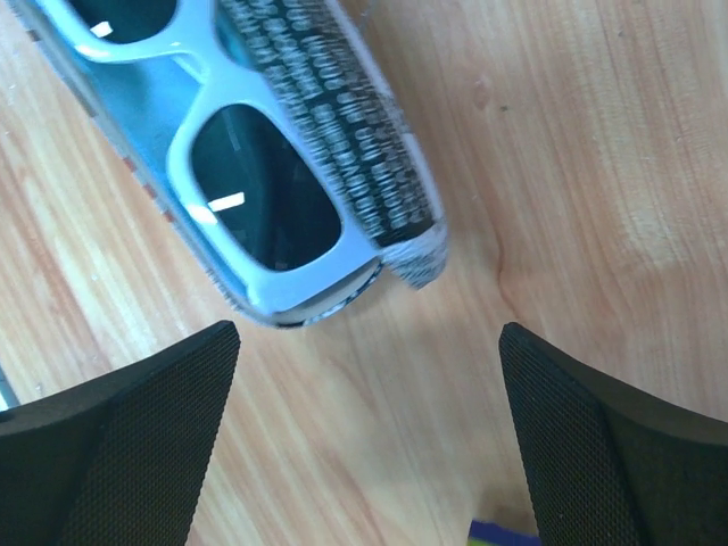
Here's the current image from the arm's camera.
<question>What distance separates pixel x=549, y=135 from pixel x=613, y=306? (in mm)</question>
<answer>about 56 mm</answer>
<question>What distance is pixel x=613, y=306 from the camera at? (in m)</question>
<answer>about 0.147 m</answer>
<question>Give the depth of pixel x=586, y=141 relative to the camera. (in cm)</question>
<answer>about 13.8 cm</answer>
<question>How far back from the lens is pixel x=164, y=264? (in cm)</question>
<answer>about 20.0 cm</answer>
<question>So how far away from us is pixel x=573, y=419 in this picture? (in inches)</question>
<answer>about 3.6 in</answer>
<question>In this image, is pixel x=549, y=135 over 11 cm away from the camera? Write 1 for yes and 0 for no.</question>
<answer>1</answer>
